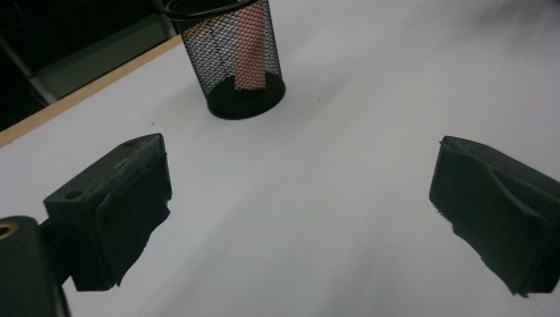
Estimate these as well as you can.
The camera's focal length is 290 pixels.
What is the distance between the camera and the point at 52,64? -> 137.7 cm.
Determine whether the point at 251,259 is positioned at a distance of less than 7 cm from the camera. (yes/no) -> No.
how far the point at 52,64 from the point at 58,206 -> 175.1 cm.
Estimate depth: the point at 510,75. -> 25.3 cm.
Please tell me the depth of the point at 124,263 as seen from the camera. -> 7.3 cm.
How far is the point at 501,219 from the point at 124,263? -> 9.1 cm.
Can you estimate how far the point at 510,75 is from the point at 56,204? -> 32.8 cm.
